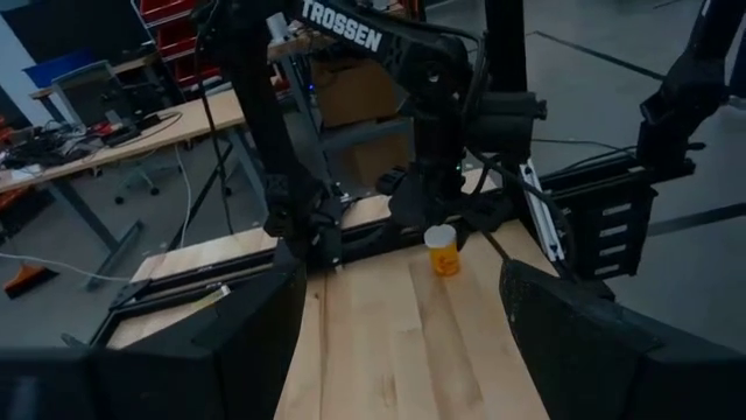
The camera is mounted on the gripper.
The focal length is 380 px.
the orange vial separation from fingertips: 17.2 inches
